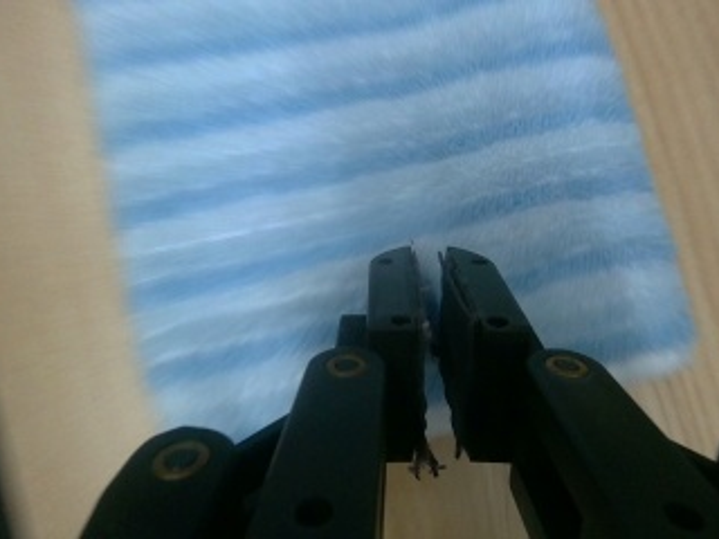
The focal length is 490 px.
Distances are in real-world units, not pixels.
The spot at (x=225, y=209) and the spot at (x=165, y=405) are 2.2 in apart.
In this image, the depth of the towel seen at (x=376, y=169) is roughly 5.6 in.
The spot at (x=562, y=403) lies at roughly 2.5 in from the camera.
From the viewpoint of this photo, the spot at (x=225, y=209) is 5.5 in away.
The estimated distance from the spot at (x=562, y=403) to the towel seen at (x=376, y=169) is 3.7 in.
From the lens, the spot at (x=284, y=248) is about 5.5 in away.
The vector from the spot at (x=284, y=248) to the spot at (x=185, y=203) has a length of 1.2 in.
